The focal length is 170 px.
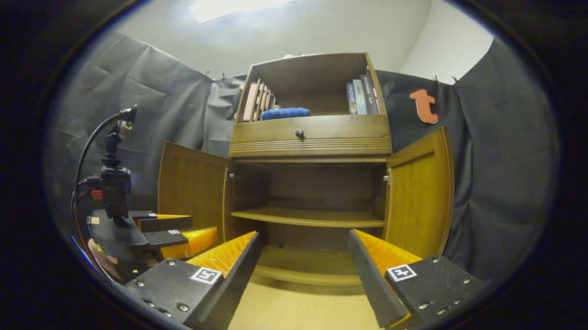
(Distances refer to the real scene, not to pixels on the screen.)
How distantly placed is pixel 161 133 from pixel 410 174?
931mm

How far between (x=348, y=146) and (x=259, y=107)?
21.43 inches

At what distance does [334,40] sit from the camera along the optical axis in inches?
51.14

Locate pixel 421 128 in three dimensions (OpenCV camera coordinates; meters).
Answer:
(0.682, -0.221, 0.681)

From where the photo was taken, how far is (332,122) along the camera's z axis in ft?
1.48

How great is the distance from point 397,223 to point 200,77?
124.3cm

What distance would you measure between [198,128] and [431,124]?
131.2 cm

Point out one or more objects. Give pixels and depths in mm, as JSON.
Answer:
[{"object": "brown wooden shoe cabinet", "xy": [310, 137], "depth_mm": 462}, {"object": "blue cloth", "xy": [285, 113], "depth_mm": 523}]

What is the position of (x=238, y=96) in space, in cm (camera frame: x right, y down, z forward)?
(-35.8, -48.9, 93.5)

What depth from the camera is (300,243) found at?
0.78 metres

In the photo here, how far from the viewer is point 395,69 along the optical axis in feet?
5.16

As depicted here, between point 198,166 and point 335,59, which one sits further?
point 335,59

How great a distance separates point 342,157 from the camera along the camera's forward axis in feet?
1.43

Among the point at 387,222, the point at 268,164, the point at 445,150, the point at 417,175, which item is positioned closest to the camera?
the point at 445,150

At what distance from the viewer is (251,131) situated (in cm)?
52.1

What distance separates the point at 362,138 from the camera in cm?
41.8

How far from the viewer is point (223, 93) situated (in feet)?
3.10

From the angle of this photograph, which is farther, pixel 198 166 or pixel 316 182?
pixel 316 182
